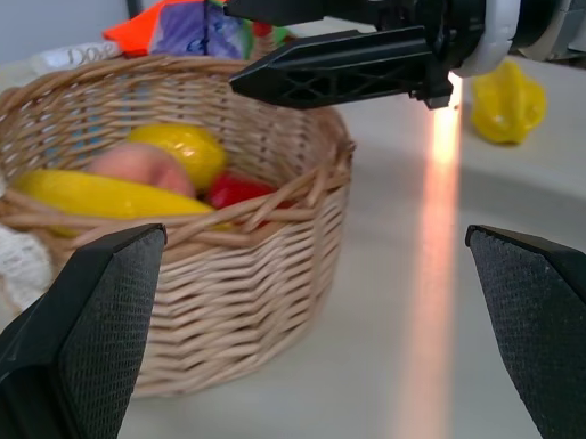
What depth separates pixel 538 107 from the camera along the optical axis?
1.433 feet

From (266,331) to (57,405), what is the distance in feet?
0.58

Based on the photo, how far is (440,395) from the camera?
0.22m

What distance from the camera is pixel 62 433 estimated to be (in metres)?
0.06

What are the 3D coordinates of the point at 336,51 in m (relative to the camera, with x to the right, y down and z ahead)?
(0.016, -0.059, 0.157)

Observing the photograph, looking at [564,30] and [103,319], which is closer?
[103,319]

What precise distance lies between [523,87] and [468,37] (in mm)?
308

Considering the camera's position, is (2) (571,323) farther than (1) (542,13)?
No

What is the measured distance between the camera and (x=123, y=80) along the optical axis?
12.28 inches

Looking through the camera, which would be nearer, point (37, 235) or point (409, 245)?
point (37, 235)

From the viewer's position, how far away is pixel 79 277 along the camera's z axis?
0.07 metres

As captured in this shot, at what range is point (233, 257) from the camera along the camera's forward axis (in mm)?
192

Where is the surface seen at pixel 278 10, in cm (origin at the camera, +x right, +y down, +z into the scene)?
(-0.7, -11.2, 23.5)

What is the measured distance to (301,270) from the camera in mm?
223

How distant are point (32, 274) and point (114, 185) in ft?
0.20

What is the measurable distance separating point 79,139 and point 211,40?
31.8 cm

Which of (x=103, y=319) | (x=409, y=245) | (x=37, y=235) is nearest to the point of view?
(x=103, y=319)

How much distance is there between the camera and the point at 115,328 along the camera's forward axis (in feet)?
0.25

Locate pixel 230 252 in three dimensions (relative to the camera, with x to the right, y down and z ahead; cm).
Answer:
(-2.6, 1.4, 19.0)

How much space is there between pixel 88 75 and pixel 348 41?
0.21 meters

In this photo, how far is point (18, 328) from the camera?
0.203ft

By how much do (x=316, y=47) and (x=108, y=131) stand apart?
221mm

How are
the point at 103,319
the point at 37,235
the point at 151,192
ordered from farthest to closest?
the point at 151,192
the point at 37,235
the point at 103,319
